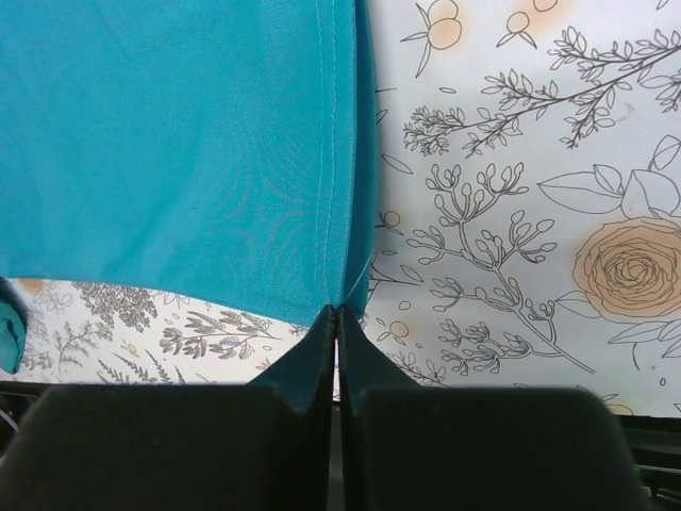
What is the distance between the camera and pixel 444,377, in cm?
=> 19.7 cm.
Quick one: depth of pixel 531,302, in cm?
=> 16.3 cm.
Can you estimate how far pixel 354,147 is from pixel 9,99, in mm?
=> 223 mm.
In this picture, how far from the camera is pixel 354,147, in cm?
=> 15.9 cm.
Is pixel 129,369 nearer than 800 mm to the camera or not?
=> Yep.
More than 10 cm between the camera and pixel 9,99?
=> Yep.
